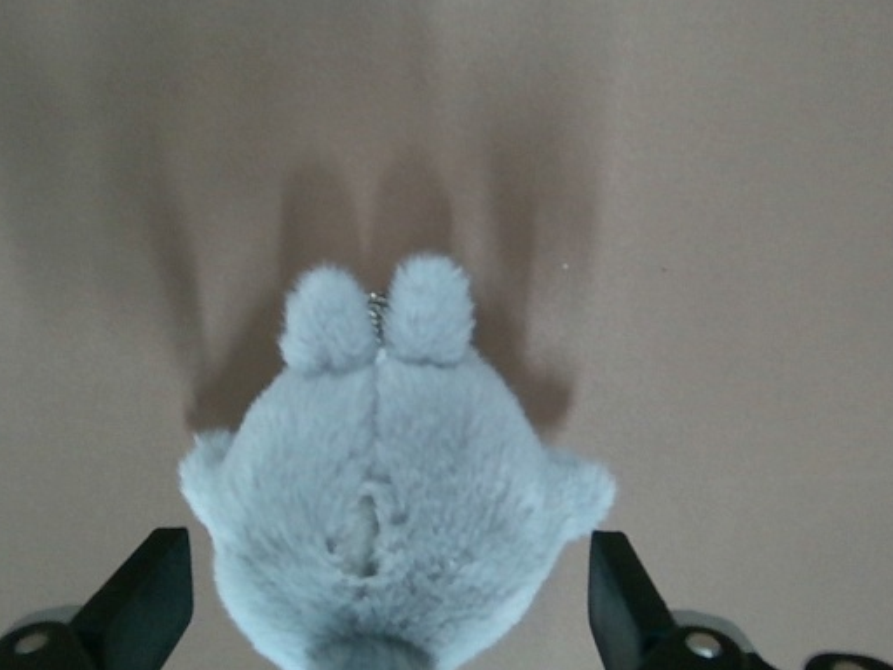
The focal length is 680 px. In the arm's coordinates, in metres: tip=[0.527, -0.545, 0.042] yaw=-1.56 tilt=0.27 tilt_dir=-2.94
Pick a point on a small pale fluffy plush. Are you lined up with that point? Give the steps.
Small pale fluffy plush: at (386, 508)
Spot straight below the gripper: (390, 570)
Gap right in the image: about 0.000 m
Gap up in the image: about 0.027 m
Image right, in the arm's axes = (cos(yaw), sin(yaw)) = (cos(-1.56), sin(-1.56)) = (0.011, -1.000)
Image up, in the arm's axes = (-sin(yaw), cos(yaw)) = (1.000, 0.011)
Move = gap right * image right + gap up * image up = 0.000 * (0.011, -1.000) + 0.027 * (1.000, 0.011) = (0.027, 0.000) m
New position = tip + move = (0.527, -0.545) + (0.027, 0.000) = (0.554, -0.545) m
Length of the move = sqrt(0.027^2 + 0.000^2) = 0.027 m
Lined up (within 0.02 m)? 0.027 >= 0.02, so no
